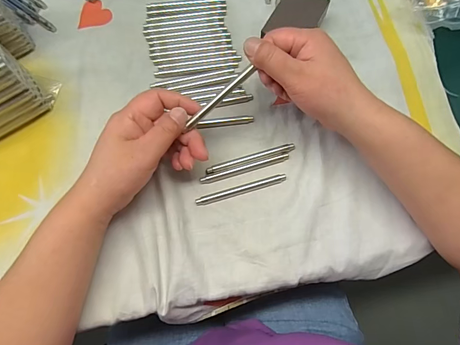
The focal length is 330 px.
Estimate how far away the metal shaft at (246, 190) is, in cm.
33.8
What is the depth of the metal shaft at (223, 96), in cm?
29.1
